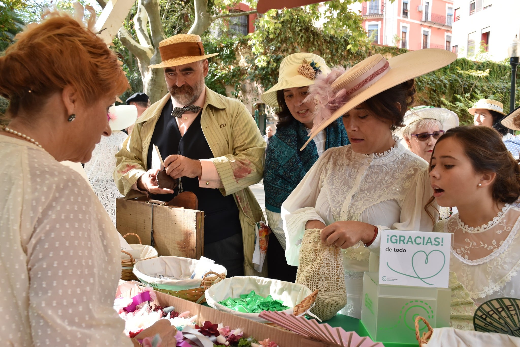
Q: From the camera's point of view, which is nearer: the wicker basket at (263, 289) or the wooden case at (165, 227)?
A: the wicker basket
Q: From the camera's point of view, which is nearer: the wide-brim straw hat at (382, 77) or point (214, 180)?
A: the wide-brim straw hat at (382, 77)
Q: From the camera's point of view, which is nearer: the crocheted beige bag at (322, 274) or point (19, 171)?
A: point (19, 171)
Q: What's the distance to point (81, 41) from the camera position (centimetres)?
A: ~119 cm
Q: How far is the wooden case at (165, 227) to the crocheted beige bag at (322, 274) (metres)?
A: ~0.64 m
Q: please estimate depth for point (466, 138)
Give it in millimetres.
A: ~1561 mm
